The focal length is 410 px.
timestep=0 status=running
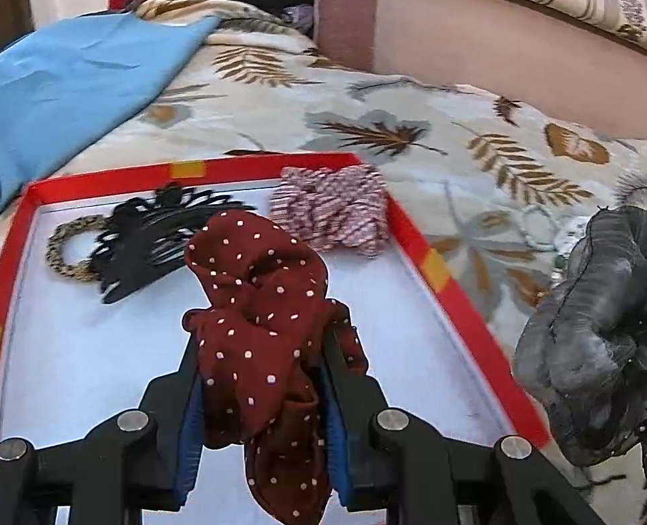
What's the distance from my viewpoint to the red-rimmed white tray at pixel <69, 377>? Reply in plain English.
About 17.6 cm.
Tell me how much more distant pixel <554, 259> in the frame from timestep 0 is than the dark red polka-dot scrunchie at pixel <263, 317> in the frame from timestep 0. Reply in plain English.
About 21.3 cm further away.
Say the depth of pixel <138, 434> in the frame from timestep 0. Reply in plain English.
7.0 cm or so.
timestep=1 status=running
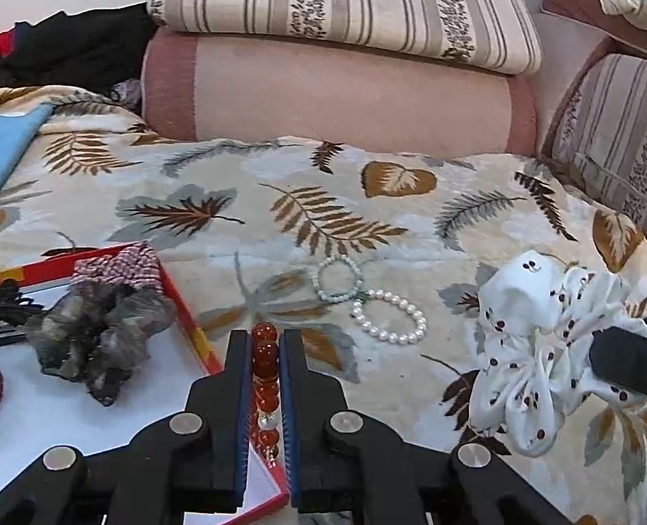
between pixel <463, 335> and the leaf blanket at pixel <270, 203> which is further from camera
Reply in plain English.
Probably the leaf blanket at pixel <270, 203>.
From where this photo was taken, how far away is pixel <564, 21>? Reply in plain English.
It's 75.9 cm away.
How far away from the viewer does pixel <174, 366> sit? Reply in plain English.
28.1 cm from the camera.
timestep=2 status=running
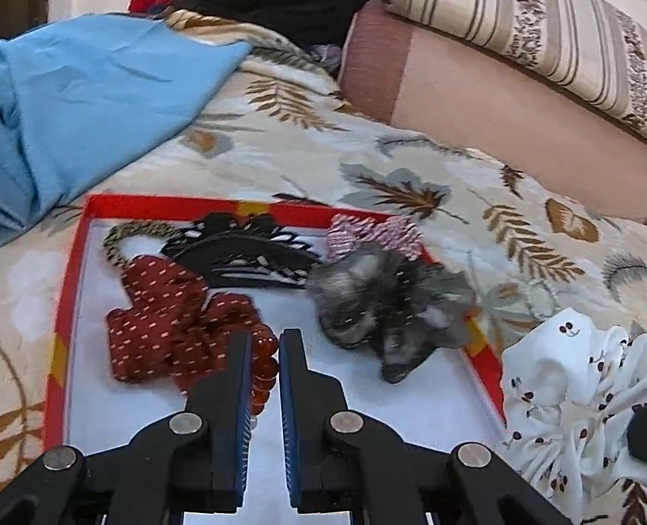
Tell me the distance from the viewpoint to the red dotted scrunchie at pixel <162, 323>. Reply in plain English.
I'd say 18.0 cm.
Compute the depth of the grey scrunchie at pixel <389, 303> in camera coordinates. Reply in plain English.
It's 24.2 cm away.
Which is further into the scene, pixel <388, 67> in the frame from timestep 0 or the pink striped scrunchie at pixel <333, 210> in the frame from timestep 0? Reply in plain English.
That would be pixel <388, 67> in the frame from timestep 0.
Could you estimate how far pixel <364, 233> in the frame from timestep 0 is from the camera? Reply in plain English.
Pixel <364, 233> in the frame from timestep 0 sits about 25.2 cm away.
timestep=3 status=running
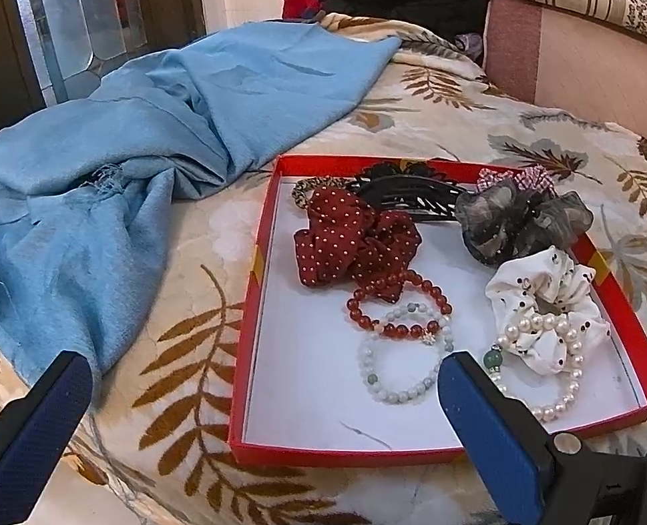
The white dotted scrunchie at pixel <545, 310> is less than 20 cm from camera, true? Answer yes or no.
No.
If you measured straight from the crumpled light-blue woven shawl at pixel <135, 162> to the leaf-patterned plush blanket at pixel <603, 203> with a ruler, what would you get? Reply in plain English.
Straight line: 46.9 cm.
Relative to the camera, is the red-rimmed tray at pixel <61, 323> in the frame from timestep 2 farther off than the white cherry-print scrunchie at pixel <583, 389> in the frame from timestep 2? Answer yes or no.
Yes.
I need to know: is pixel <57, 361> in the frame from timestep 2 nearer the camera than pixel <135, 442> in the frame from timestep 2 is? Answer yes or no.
No.
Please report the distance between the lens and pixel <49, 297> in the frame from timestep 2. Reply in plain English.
Around 21.2 cm.
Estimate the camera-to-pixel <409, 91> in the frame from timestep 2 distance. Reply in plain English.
It's about 64.5 cm away.
